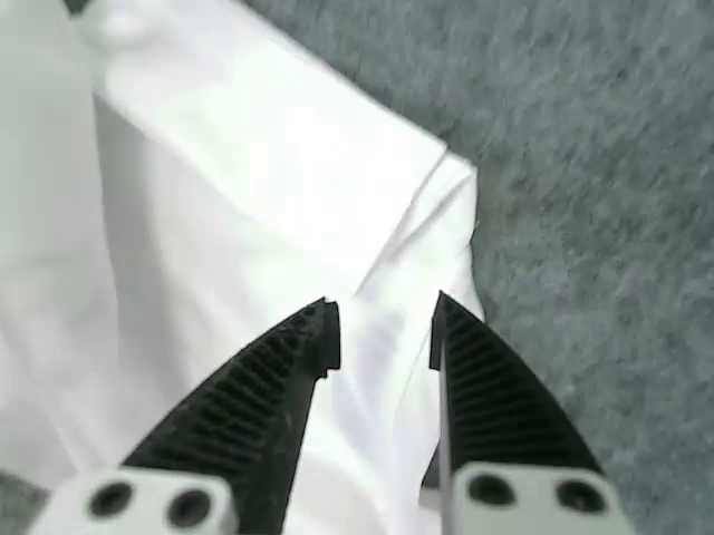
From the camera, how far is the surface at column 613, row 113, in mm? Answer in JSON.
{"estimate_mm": 164}

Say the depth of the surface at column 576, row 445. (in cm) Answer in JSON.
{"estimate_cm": 8.2}

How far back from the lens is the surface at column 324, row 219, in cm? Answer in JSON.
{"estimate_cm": 18.7}

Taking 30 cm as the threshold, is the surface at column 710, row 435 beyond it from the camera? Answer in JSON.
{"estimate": false}

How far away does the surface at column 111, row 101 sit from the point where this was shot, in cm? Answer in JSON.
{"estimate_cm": 17.6}

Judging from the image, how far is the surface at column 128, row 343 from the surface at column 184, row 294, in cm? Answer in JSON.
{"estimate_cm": 3.8}

